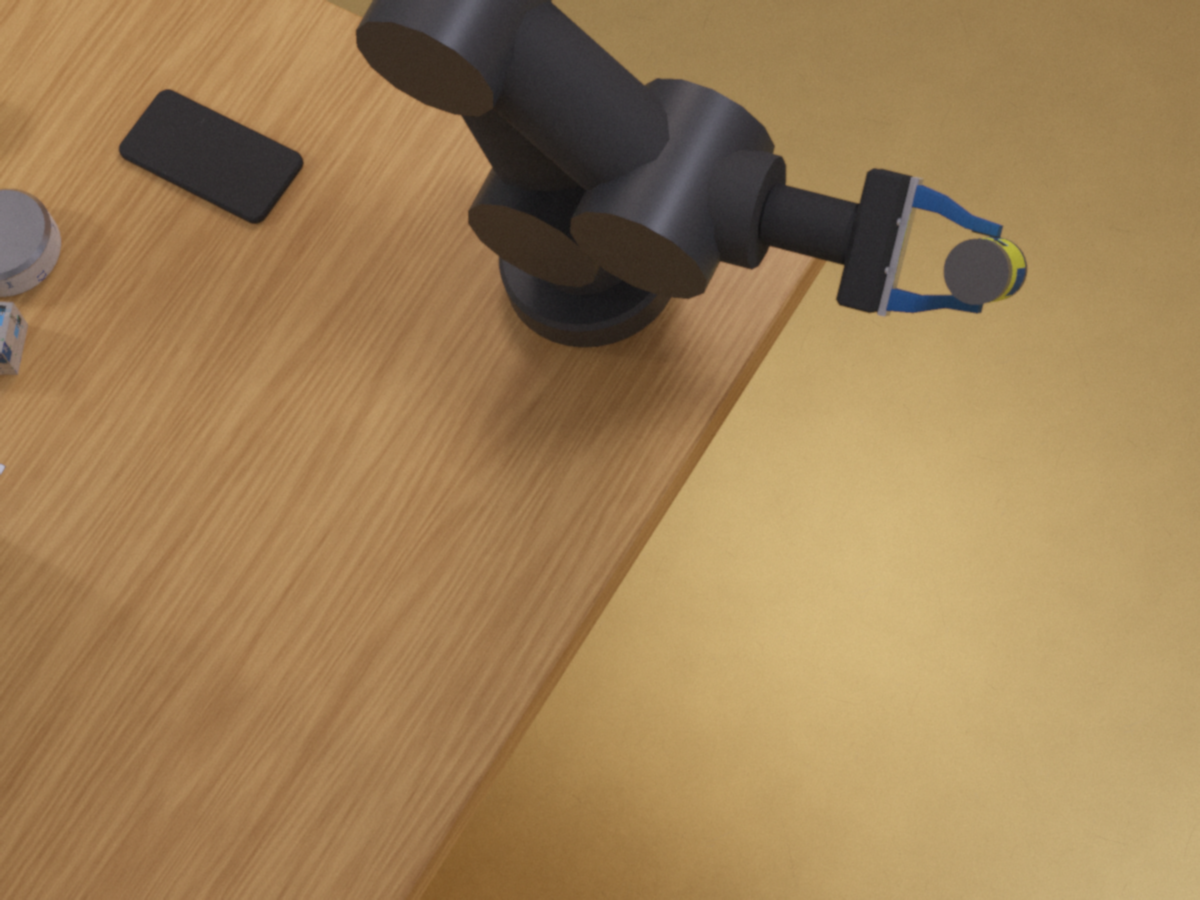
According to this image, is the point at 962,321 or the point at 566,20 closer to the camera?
the point at 566,20

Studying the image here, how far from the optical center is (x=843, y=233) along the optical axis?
6.882 ft

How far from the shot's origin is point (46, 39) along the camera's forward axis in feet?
8.45

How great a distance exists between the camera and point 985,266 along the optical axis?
2.04 metres

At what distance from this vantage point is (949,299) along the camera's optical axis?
209.3 centimetres

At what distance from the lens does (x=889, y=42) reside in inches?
132.29

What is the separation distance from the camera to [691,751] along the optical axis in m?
3.04

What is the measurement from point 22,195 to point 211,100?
0.576 feet

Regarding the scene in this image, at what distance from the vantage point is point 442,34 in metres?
2.03

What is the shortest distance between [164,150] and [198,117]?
39 mm

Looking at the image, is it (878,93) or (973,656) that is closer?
(973,656)

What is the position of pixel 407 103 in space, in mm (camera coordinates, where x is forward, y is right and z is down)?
(2495, -156, -281)

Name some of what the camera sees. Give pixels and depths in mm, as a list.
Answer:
- phone [211,156]: 2492 mm

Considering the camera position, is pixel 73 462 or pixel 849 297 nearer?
pixel 849 297

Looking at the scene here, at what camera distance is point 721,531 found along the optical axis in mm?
3139

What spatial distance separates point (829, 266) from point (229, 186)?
94.6 cm

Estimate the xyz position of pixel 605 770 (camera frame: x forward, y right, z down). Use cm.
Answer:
(304.7, 0.5, 31.8)

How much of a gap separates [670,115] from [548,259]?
19.5 centimetres
